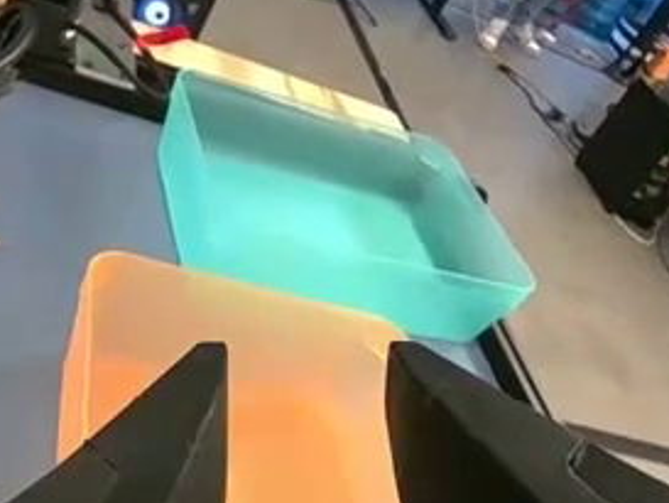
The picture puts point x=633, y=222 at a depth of 3.60 m.
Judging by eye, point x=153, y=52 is 0.67 m from the camera.
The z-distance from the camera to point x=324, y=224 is 0.64 m.
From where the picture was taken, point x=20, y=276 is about 0.43 m away.
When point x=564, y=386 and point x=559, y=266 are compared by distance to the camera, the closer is point x=564, y=386.
